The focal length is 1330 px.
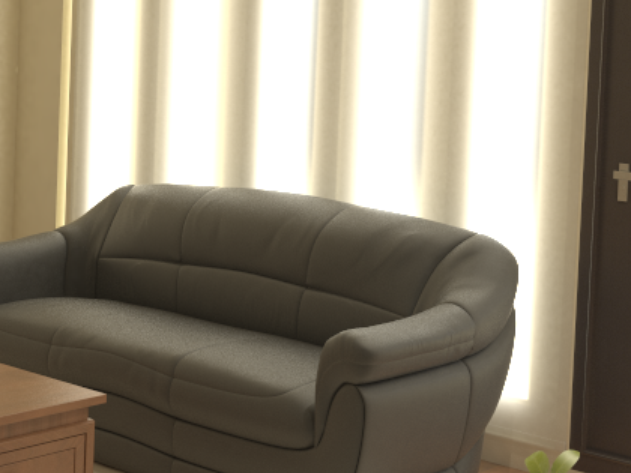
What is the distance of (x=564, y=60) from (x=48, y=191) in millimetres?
3033

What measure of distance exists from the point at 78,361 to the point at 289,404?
3.28 feet

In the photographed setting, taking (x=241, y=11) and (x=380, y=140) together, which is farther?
(x=241, y=11)

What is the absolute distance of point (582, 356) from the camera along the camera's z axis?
4.66 meters

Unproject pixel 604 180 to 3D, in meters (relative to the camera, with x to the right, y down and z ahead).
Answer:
(1.00, -0.19, 4.57)

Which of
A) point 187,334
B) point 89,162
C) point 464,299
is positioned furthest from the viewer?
point 89,162

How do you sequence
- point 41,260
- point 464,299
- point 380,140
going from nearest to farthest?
point 464,299 → point 380,140 → point 41,260

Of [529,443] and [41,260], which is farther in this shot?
[41,260]

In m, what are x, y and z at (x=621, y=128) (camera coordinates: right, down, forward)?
(1.05, -0.37, 4.51)

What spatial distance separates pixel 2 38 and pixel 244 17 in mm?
1622

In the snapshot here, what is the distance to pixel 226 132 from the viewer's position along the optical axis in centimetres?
578

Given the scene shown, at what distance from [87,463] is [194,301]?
1443mm

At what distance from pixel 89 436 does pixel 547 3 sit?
212cm

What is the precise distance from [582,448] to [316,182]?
1535 mm

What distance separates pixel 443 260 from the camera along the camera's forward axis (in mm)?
4619

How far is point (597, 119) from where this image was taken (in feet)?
14.9

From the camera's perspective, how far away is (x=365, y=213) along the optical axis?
4910mm

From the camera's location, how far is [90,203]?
21.1 ft

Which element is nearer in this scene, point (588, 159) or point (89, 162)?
point (588, 159)

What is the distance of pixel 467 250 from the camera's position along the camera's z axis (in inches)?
181

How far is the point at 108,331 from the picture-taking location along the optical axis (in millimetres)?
4873

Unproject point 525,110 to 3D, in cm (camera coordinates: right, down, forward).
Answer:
(75, -45, 472)

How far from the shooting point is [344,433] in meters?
4.03
